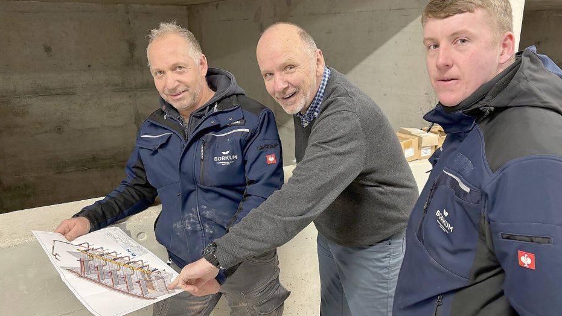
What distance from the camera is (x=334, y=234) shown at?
1.62 metres

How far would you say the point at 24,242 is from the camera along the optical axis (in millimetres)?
1602

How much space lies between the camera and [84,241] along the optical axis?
5.06 feet

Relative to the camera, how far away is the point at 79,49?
6.55 metres

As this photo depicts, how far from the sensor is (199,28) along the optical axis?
6.98m

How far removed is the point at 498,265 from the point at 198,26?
6844 millimetres

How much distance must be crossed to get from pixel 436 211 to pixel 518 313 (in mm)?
279

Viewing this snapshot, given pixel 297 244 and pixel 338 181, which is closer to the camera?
pixel 338 181

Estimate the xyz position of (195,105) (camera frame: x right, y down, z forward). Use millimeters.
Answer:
(-345, -214, 1646)

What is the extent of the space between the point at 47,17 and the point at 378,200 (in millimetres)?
6542

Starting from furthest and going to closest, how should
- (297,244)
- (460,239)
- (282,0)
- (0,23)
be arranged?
1. (0,23)
2. (282,0)
3. (297,244)
4. (460,239)

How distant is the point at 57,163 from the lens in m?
6.69

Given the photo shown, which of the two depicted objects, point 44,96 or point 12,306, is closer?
point 12,306

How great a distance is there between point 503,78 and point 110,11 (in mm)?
6991

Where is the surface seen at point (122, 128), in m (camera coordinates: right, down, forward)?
(-2.81, -0.52, 7.21)

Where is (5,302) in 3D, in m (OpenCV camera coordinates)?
(-1.10, 0.58, 1.62)

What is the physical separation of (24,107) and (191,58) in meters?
5.94

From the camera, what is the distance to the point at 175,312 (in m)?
1.70

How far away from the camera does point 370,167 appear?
1.39m

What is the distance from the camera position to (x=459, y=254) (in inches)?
37.1

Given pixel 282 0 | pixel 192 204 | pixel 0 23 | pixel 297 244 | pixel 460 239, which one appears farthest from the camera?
pixel 0 23

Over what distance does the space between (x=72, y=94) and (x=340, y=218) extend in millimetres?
6364

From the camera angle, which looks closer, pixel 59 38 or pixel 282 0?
pixel 282 0
